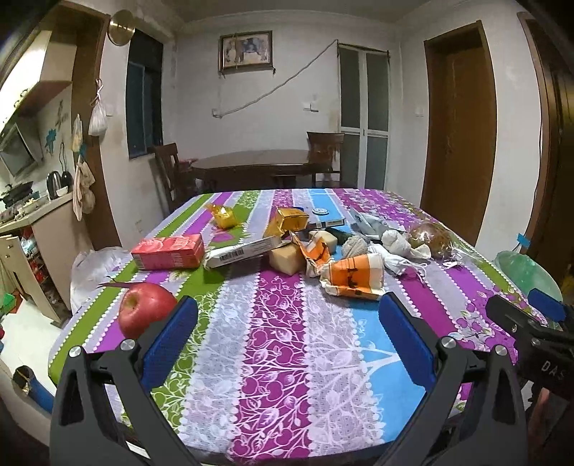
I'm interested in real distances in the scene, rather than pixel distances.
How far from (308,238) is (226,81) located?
2451 mm

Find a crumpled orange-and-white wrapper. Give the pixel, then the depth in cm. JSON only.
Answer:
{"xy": [353, 278], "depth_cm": 29.5}

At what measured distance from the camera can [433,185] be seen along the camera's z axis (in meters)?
1.935

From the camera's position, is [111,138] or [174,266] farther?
[111,138]

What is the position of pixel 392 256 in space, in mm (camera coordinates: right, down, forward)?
(166, 31, 325)

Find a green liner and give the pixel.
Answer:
(526, 268)

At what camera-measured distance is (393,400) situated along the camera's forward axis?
14.2 cm

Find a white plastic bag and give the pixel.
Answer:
(92, 267)

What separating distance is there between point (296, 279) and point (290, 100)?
240.0 centimetres

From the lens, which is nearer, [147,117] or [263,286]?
[263,286]

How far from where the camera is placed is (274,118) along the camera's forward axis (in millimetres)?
2199

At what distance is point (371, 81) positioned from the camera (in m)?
2.049

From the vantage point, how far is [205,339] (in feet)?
0.714

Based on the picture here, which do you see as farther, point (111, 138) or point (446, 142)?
point (446, 142)

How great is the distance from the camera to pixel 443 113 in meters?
1.570

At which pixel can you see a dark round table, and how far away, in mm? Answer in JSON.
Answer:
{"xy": [254, 166], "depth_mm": 1323}

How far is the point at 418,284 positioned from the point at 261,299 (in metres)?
0.236

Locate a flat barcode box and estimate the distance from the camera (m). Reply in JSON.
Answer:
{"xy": [241, 252], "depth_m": 0.324}

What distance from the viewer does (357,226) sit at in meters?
0.491

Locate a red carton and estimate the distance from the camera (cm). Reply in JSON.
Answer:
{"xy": [168, 252], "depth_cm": 33.0}

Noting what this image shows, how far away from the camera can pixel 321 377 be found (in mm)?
177

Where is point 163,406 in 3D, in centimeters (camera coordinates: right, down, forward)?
(-11.6, 15.7, 13.3)

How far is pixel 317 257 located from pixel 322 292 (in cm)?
6.3
